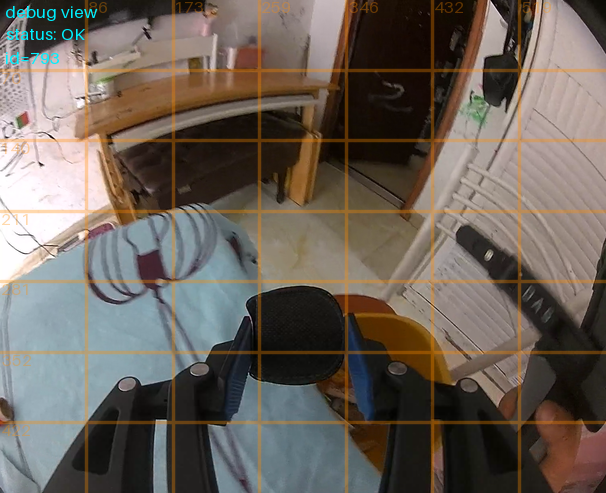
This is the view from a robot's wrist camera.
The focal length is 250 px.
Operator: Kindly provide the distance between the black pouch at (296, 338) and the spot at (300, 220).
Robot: 132.1 cm.
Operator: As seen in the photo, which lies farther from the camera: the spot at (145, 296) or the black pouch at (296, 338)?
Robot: The spot at (145, 296).
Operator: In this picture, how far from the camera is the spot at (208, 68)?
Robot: 109.3 cm.
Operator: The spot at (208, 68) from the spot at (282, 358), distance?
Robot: 157.3 cm.
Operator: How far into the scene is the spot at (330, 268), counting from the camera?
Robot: 120.5 cm.
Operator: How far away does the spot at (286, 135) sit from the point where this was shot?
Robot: 111.5 cm.
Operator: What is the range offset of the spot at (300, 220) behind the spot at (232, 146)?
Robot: 47.8 cm.
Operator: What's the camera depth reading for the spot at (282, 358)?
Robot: 10.4 cm.
